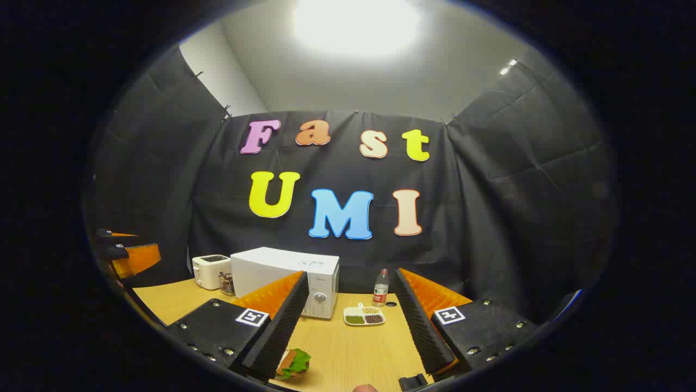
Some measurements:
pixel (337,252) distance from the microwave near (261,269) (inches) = 17.4
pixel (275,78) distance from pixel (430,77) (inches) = 84.8
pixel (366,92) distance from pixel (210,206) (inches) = 95.2
